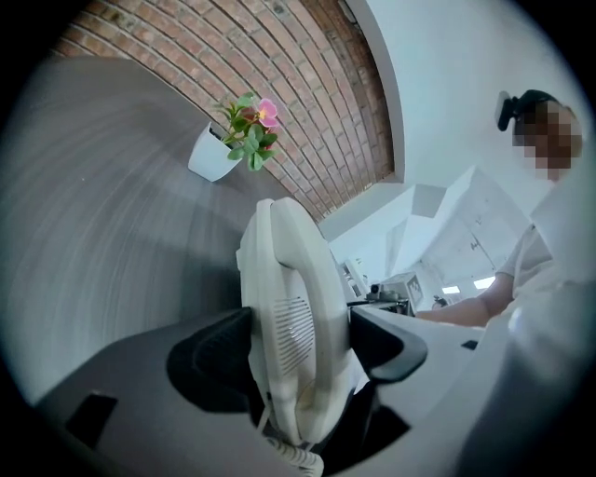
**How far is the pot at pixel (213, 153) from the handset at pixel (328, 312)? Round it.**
0.23 m or so.

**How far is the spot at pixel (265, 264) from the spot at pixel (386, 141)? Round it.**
0.96 m or so.

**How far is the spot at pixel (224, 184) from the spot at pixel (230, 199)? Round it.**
0.04 m or so.

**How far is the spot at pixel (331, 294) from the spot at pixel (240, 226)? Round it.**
0.18 m or so.

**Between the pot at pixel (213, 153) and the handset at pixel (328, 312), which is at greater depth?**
The pot lies farther out.

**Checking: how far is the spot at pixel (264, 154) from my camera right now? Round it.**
0.20 m.

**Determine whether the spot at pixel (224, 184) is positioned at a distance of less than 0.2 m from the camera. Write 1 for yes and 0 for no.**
0

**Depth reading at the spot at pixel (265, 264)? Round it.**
The spot at pixel (265, 264) sits about 0.11 m away.

